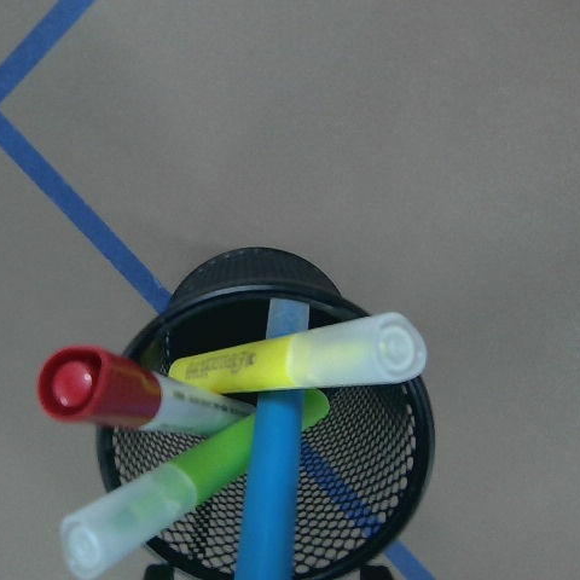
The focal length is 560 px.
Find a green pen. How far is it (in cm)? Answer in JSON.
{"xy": [105, 531], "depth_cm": 13.0}
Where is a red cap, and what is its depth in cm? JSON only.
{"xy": [87, 383], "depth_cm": 11.2}
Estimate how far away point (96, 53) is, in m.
0.223
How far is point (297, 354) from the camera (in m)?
0.150
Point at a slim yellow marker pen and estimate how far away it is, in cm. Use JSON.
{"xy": [380, 349], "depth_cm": 12.5}
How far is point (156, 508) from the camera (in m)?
0.143
